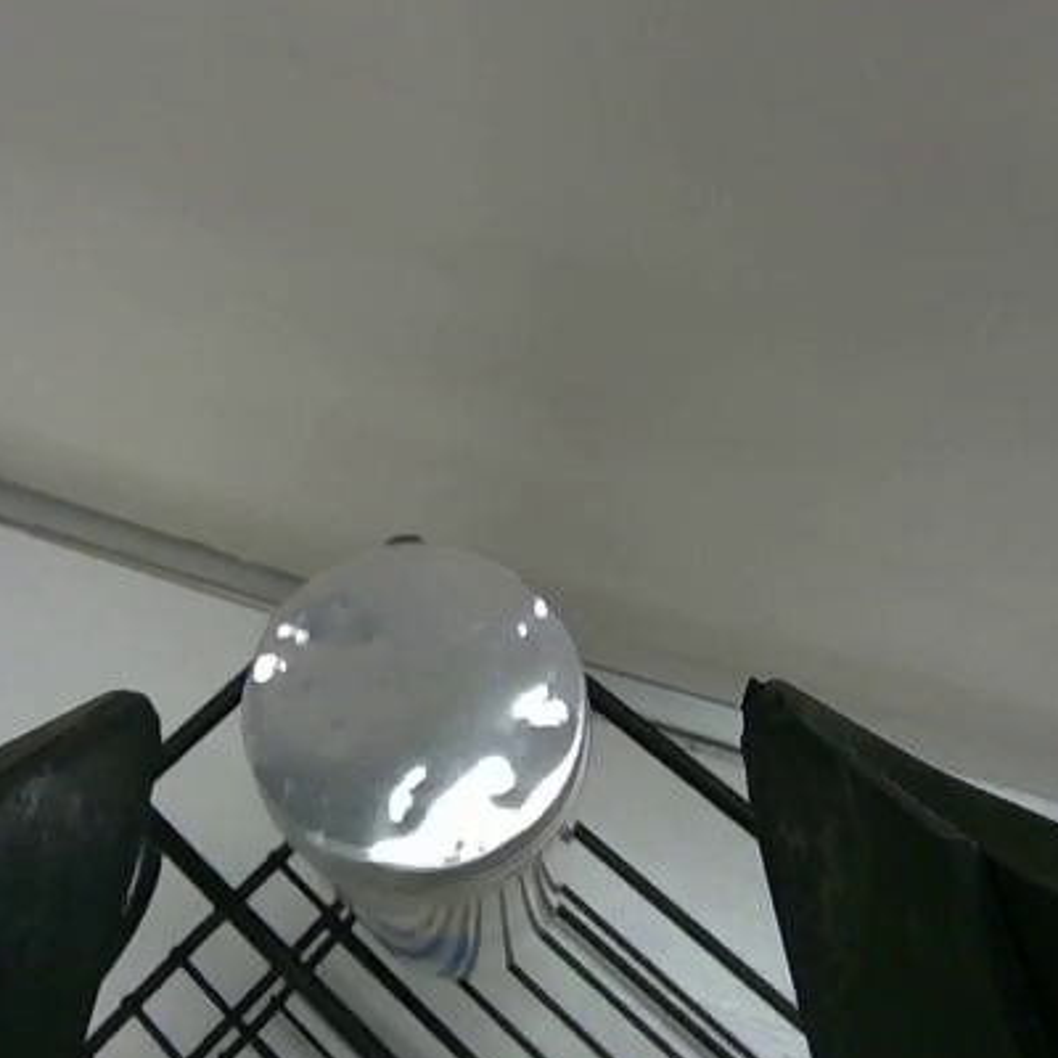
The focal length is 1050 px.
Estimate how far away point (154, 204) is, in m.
0.318
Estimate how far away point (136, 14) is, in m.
0.257
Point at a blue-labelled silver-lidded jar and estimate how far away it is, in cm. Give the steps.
Position in the image: (416, 710)
Edges: (308, 859), (560, 625)
Span in pixels = √((560 − 308)² + (859 − 625)²) = 344 px
True span ≈ 5.5 cm
Distance = focal length × true span / span in pixels = 1050 × 5.5 / 344 = 16.8 cm
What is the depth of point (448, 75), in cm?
24.2
